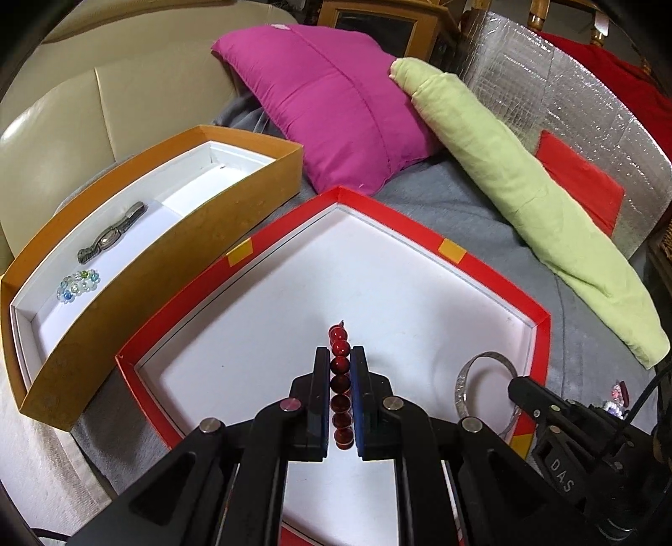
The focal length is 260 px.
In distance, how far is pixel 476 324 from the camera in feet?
0.68

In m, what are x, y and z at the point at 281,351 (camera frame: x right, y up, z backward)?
(-0.037, -0.044, -0.172)

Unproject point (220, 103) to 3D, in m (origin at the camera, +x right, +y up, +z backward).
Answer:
(-0.195, 0.314, -0.324)

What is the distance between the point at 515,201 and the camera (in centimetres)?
30.4

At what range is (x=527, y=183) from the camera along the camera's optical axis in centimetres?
28.5

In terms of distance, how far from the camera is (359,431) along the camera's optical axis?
7.1cm

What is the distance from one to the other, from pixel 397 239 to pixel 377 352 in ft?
0.43

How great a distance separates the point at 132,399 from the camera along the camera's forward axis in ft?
0.44

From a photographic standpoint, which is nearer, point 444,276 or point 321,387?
point 321,387

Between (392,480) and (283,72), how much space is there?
445 mm

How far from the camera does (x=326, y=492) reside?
119mm

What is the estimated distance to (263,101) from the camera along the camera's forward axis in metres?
0.28

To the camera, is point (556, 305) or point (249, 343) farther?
point (556, 305)

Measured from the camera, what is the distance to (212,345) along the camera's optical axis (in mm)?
166

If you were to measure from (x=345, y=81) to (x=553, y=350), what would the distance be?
0.44 meters

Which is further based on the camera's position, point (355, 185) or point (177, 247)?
point (355, 185)

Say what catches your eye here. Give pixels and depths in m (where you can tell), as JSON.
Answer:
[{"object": "lime-green bolster", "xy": [525, 189], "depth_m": 0.289}, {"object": "magenta cushion", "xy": [336, 109], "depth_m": 0.272}, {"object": "cream sofa", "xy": [105, 105]}]

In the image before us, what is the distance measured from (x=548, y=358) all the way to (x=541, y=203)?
10.43 inches
